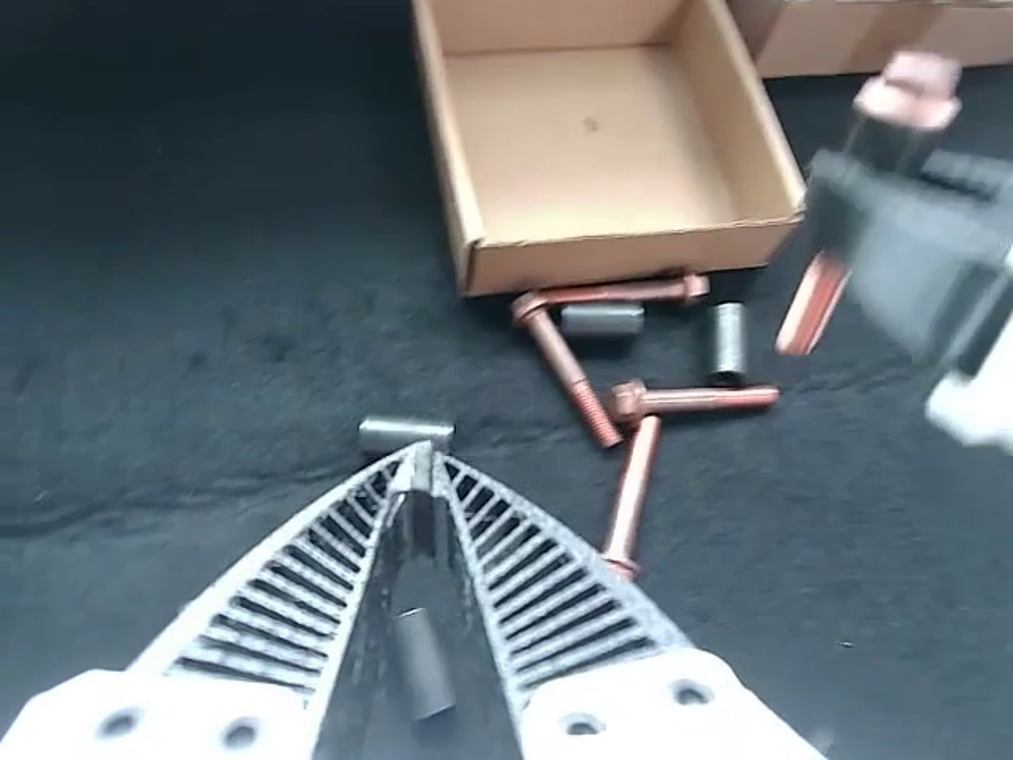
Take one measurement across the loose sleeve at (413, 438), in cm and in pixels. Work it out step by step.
Physical size ≈ 3.4 cm
Opposite edges: (358, 434), (449, 441)
Size in the image = √((449 − 358)² + (441 − 434)²) = 91 px
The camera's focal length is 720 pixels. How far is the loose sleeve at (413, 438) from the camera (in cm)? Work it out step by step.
Distance = focal length × physical size / size in the image = 720 × 3.4 / 91 = 26.9 cm
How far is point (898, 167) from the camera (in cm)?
14.7
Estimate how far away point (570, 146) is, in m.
0.330
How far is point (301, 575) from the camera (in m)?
0.095
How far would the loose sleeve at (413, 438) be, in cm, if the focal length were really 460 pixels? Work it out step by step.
Distance = focal length × physical size / size in the image = 460 × 3.4 / 91 = 17.2 cm
